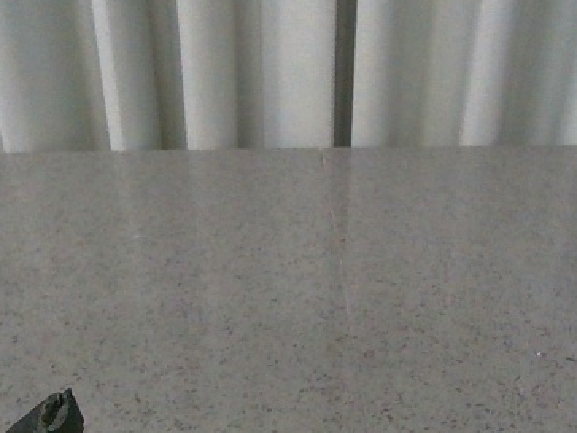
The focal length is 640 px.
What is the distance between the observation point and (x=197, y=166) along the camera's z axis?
635 mm

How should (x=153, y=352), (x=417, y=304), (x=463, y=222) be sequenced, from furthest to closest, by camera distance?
(x=463, y=222) > (x=417, y=304) > (x=153, y=352)

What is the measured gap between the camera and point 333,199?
1.858 feet

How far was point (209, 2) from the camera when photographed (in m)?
0.645

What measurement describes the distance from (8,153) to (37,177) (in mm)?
83

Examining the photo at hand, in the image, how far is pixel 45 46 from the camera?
2.187ft

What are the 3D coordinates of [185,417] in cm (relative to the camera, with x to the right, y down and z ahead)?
(-5.3, 10.4, 31.8)

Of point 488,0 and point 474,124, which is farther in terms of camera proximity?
point 474,124

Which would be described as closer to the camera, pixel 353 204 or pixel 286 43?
pixel 353 204

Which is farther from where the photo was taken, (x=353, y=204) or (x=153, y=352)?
(x=353, y=204)

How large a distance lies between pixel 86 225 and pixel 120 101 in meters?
0.201

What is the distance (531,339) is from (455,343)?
0.156ft

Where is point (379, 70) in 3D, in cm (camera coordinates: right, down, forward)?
(9.3, -14.9, 67.0)

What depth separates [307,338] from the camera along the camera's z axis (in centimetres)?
38.2

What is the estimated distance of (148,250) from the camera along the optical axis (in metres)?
0.478

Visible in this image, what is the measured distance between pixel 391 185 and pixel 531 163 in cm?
16.1

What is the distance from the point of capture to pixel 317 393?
33.6 centimetres

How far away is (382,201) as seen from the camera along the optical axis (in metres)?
0.564

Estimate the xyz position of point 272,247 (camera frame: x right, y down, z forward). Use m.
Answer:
(-0.012, 0.024, 0.485)

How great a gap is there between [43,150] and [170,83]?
0.162 meters

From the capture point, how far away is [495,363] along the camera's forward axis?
1.189ft

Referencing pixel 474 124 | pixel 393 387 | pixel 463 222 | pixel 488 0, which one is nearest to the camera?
pixel 393 387

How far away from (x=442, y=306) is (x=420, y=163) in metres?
0.261
